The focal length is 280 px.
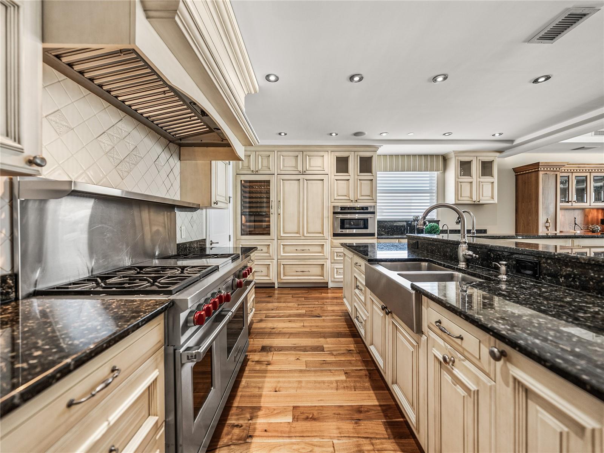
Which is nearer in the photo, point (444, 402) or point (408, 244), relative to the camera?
point (444, 402)

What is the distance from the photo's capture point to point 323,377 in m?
2.02

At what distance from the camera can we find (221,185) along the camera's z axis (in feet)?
8.92

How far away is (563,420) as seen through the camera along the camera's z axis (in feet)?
1.94

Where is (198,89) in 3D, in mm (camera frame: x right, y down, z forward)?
(-484, -641, 1306)

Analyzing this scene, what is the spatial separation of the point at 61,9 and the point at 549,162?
6.67m

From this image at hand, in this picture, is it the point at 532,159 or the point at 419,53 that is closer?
the point at 419,53

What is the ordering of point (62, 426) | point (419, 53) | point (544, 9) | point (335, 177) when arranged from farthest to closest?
point (335, 177) > point (419, 53) > point (544, 9) > point (62, 426)

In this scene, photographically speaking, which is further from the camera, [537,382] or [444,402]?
[444,402]

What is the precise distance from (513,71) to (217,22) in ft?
8.45

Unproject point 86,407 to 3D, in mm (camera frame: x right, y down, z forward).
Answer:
(-482, 405, 624)

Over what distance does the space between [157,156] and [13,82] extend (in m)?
1.32

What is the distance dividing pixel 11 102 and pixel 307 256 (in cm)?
411

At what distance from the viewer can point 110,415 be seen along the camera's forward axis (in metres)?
0.70

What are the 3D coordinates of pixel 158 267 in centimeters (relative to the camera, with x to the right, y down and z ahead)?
(-82, 23, 160)

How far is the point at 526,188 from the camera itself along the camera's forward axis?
5.31m

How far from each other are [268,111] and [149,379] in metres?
3.20

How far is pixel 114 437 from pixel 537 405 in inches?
41.1

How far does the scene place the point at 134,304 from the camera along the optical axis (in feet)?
3.05

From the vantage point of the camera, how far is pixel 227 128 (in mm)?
1802

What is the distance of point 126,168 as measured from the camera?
1.69 m

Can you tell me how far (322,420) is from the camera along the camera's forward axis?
5.25ft

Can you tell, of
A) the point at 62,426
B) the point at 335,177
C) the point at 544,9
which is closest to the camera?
the point at 62,426
